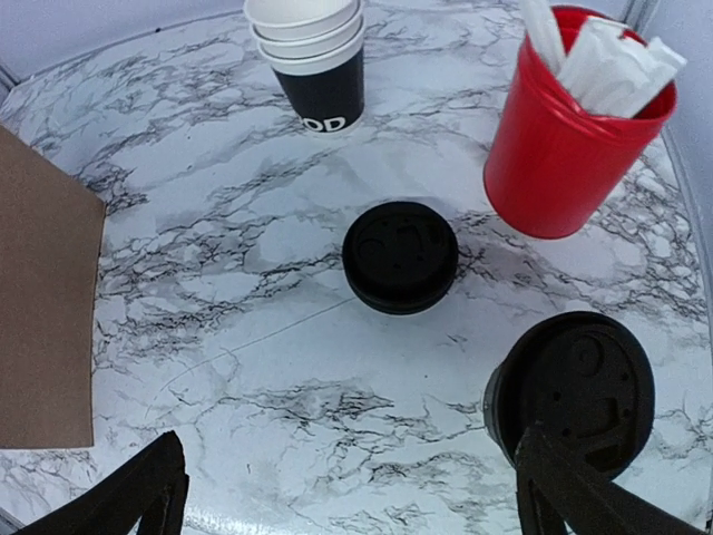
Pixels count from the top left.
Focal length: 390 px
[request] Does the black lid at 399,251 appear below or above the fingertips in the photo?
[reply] above
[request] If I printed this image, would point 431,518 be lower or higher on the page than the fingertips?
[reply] lower
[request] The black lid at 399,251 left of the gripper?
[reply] no
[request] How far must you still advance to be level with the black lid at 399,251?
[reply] about 190 mm
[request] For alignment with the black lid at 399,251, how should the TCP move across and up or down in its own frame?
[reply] right: 37 mm; down: 24 mm
